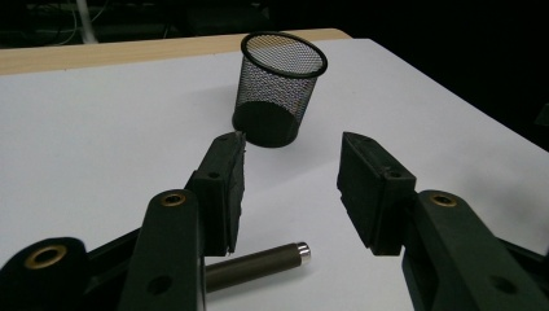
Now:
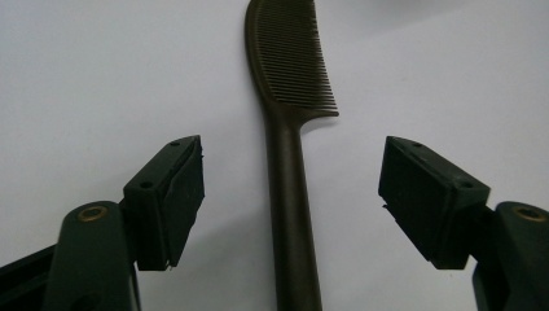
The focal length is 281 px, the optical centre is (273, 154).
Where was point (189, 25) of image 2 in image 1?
[126, 194]
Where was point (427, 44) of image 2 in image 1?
[310, 191]
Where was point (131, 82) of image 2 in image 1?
hidden
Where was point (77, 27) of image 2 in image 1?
[36, 205]
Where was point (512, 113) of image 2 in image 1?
hidden
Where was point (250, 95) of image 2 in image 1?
hidden
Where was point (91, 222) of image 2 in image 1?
on the gripper
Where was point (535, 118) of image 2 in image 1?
hidden
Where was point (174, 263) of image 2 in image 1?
on the gripper
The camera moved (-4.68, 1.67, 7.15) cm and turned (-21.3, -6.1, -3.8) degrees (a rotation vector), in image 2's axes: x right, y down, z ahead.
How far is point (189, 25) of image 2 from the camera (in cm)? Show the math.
In image 1: (126, 194)
Lens distortion: small
Without the rotation = (126, 194) rotated by (21.3, 6.1, 3.8) degrees = (161, 80)
Shift in y = 80 - 25 = 55 px
Pixels from centre = 80 - 154 = -74 px
Depth = (focal length · move down - pixels from centre · move ahead) / shift = (281 · 1.67 - (-74) · 7.15) / 55 = (469.27 - (-529.1)) / 55 = 998.37 / 55 = 18.2 cm
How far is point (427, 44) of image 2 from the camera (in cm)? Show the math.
In image 1: (310, 191)
Lens distortion: small
Without the rotation = (310, 191) rotated by (21.3, 6.1, 3.8) degrees = (343, 88)
Shift in x = 343 - 427 = -84 px
Pixels from centre = 343 - 273 = 70 px
Depth = (focal length · move right - pixels from centre · move ahead) / shift = (281 · (-4.68) - 70 · 7.15) / (-84) = (-1315.08 - 500.5) / (-84) = -1815.58 / (-84) = 21.6 cm
